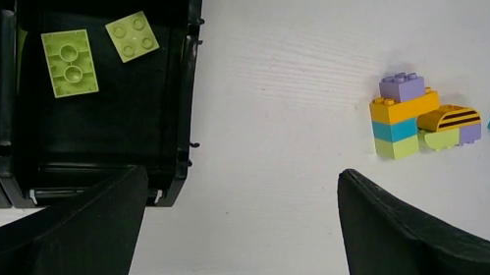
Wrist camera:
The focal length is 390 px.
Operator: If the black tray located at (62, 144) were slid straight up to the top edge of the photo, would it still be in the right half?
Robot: no
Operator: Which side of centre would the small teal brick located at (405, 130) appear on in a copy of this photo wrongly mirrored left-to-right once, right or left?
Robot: left
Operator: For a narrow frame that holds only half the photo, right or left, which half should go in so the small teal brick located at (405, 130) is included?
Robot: right
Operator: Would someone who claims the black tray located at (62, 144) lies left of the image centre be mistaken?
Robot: no
